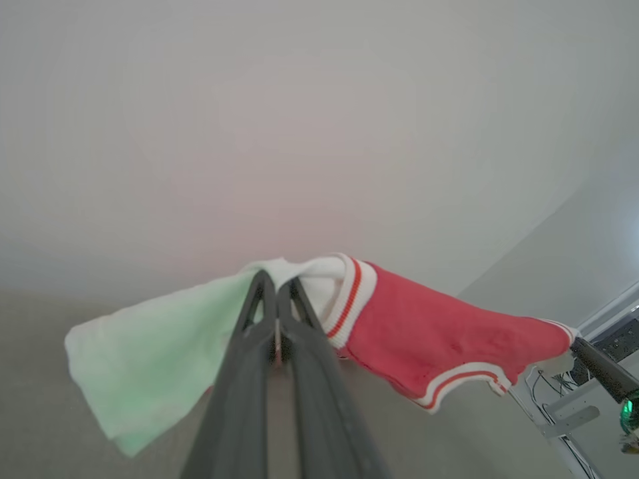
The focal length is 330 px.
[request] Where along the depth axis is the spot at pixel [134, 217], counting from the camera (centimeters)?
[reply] 31.2 cm.
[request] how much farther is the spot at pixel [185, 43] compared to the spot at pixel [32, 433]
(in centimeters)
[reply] 5.2 cm behind.
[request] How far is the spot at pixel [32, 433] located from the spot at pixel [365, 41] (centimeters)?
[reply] About 39.2 cm apart.
